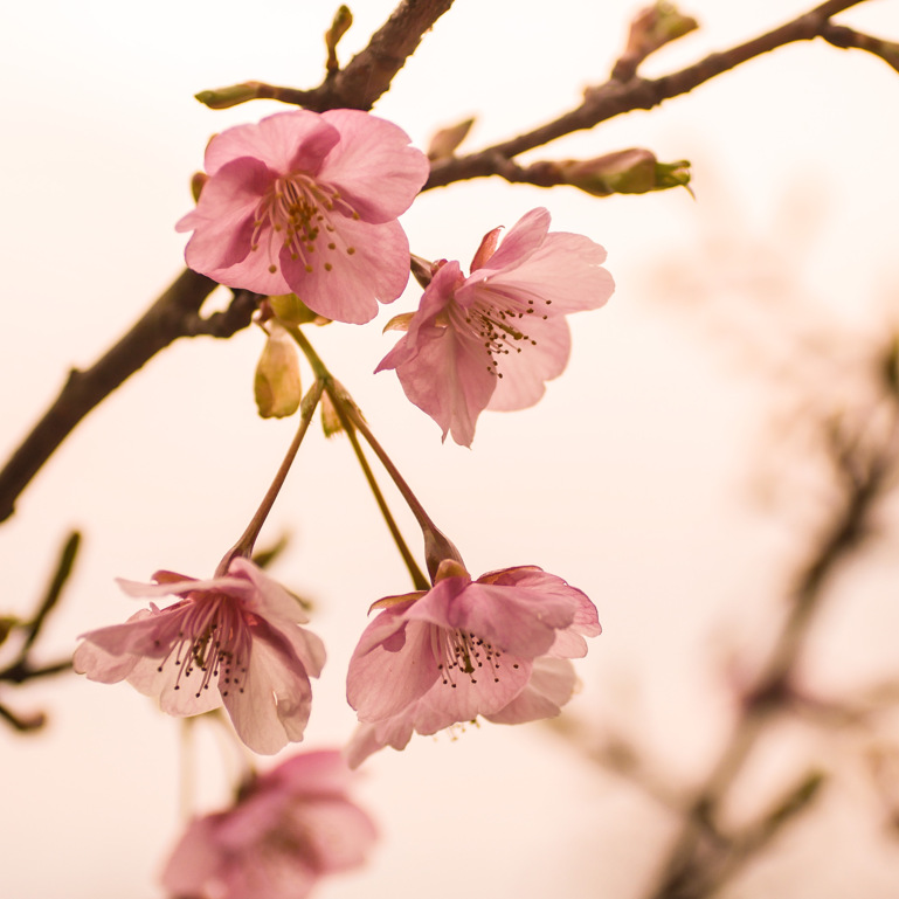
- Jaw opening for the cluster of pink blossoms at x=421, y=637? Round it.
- Approximately 0.06 m.
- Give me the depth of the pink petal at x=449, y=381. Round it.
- Approximately 0.15 m.
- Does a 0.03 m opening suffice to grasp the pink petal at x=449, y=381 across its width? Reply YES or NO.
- YES.
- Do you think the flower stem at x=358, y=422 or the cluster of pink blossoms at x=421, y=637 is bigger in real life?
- The cluster of pink blossoms.
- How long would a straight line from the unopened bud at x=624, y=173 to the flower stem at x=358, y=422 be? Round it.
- Approximately 0.04 m.
